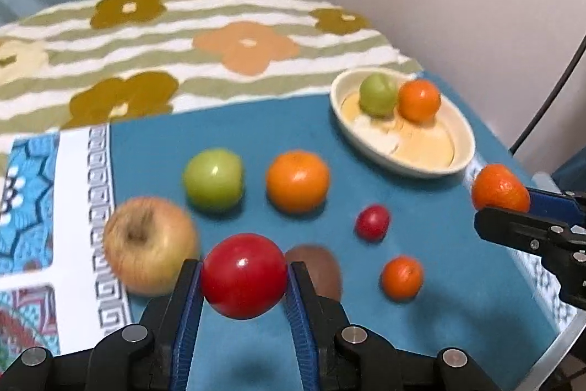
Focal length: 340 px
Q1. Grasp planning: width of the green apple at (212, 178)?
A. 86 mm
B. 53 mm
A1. B.

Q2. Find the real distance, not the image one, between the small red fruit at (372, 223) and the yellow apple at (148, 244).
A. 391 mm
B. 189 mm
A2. B.

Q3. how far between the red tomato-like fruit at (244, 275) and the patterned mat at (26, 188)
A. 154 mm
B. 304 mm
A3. B.

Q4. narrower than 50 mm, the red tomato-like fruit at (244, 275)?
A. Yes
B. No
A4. A.

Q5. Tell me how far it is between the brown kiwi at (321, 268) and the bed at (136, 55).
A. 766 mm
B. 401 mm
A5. A.

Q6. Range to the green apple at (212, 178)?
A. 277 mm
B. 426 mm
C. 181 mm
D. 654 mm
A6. A.

